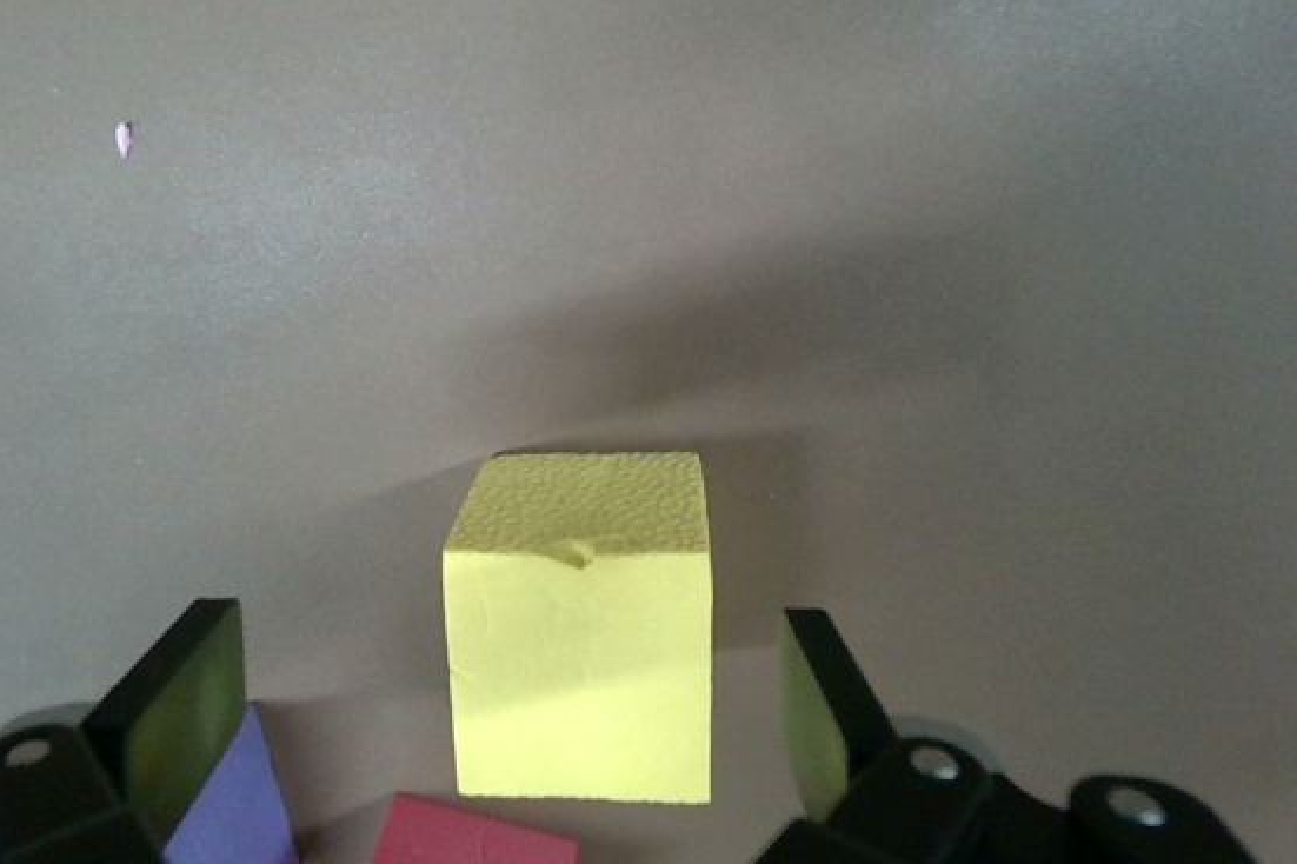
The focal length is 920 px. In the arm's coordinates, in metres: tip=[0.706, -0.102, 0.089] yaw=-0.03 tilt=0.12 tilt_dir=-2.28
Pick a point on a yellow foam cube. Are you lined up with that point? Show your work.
Yellow foam cube: pixel (575, 556)
Going straight down, the gripper lands at: (535, 565)
Gap right in the image ≈ 0.009 m
Gap up in the image ≈ 0.001 m
Image right, in the arm's axes = (cos(yaw), sin(yaw)) = (cos(-0.03), sin(-0.03)) = (1.000, -0.030)
Image up, in the arm's axes = (-sin(yaw), cos(yaw)) = (0.030, 1.000)
Move = gap right · image right + gap up · image up = 0.009 · (1.000, -0.030) + 0.001 · (0.030, 1.000) = (0.009, 0.001) m
Goal = tip + move = (0.706, -0.102) + (0.009, 0.001) = (0.715, -0.101) m
Length of the move = √(0.009² + 0.001²) = 0.009 m
Lined up (within 0.02 m)? 0.009 < 0.02, so yes
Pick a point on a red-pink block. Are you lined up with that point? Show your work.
Red-pink block: pixel (424, 829)
Going straight down, the gripper lands at: (535, 565)
Gap right in the image ≈ -0.043 m
Gap up in the image ≈ -0.112 m
Image right, in the arm's axes = (cos(yaw), sin(yaw)) = (cos(-0.03), sin(-0.03)) = (1.000, -0.030)
Image up, in the arm's axes = (-sin(yaw), cos(yaw)) = (0.030, 1.000)
Move = gap right · image right + gap up · image up = -0.043 · (1.000, -0.030) + (-0.112) · (0.030, 1.000) = (-0.046, -0.111) m
Goal = tip + move = (0.706, -0.102) + (-0.046, -0.111) = (0.660, -0.213) m
Length of the move = √((-0.046)² + (-0.111)²) = 0.120 m
Lined up (within 0.02 m)? 0.120 ≥ 0.02, so no
